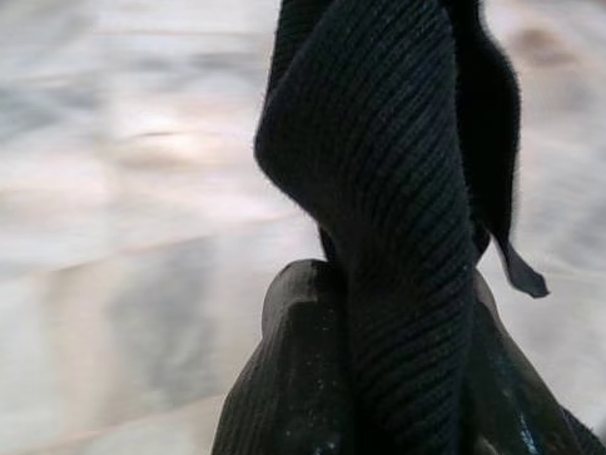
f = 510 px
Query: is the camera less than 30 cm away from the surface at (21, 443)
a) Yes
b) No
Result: b
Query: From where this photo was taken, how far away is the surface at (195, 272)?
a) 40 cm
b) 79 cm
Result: b
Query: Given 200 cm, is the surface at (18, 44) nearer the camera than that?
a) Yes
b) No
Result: a
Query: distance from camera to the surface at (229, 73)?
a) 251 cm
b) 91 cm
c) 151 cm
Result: b
